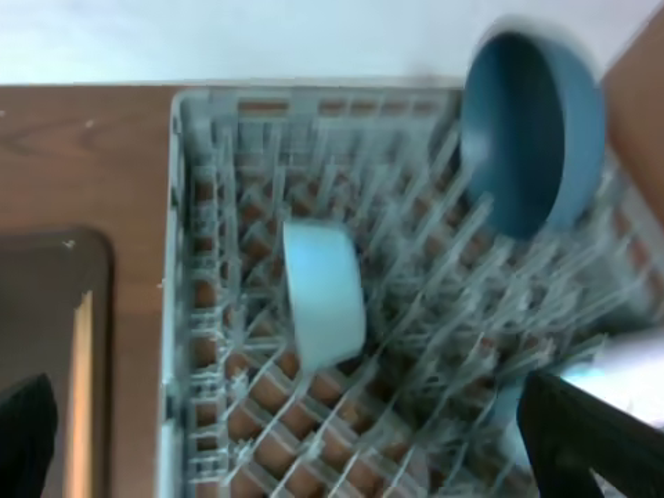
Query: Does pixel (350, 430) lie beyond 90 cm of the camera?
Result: Nope.
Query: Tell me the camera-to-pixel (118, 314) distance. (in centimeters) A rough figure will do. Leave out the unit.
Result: 44
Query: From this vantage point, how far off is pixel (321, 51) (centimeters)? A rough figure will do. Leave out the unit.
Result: 63
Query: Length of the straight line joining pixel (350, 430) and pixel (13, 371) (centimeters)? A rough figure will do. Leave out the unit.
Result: 32
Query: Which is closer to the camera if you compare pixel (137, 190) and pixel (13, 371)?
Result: pixel (13, 371)
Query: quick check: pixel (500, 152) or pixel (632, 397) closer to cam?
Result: pixel (632, 397)
